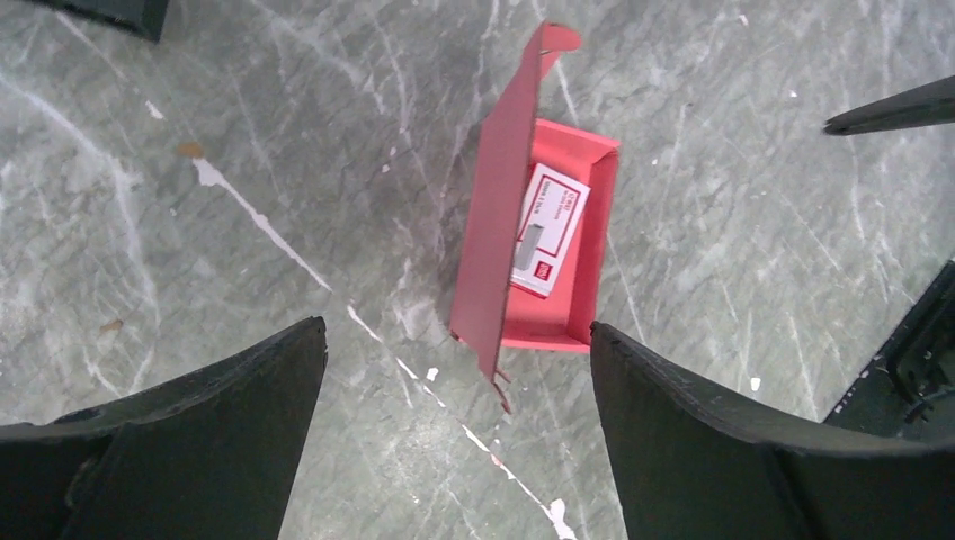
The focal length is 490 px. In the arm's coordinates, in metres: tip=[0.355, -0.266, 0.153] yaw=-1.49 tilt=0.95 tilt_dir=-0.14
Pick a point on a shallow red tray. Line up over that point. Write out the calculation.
Shallow red tray: at (559, 326)
Where the gripper would land: (396, 308)
Offset right in the picture ≈ 0.102 m
Offset up in the picture ≈ -0.012 m
Picture right, in the arm's axes = (cos(yaw), sin(yaw)) = (cos(-1.49), sin(-1.49)) = (0.081, -0.997)
Picture up, in the arm's axes = (-sin(yaw), cos(yaw)) = (0.997, 0.081)
Move = offset right × picture right + offset up × picture up = 0.102 × (0.081, -0.997) + (-0.012) × (0.997, 0.081) = (-0.004, -0.103) m
New position = tip + move = (0.355, -0.266) + (-0.004, -0.103) = (0.351, -0.369) m
Distance to move = √((-0.004)² + (-0.103)²) = 0.103 m
Lined up to begin with (within 0.02 m)? 0.103 ≥ 0.02, so no
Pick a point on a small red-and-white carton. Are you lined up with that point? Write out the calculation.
Small red-and-white carton: at (555, 199)
Where the gripper would land: (396, 308)
Offset right in the picture ≈ 0.091 m
Offset up in the picture ≈ 0.065 m
Picture right, in the arm's axes = (cos(yaw), sin(yaw)) = (cos(-1.49), sin(-1.49)) = (0.081, -0.997)
Picture up, in the arm's axes = (-sin(yaw), cos(yaw)) = (0.997, 0.081)
Move = offset right × picture right + offset up × picture up = 0.091 × (0.081, -0.997) + 0.065 × (0.997, 0.081) = (0.072, -0.085) m
New position = tip + move = (0.355, -0.266) + (0.072, -0.085) = (0.427, -0.351) m
Distance to move = √(0.072² + (-0.085)²) = 0.111 m
Lined up (within 0.02 m)? 0.111 ≥ 0.02, so no
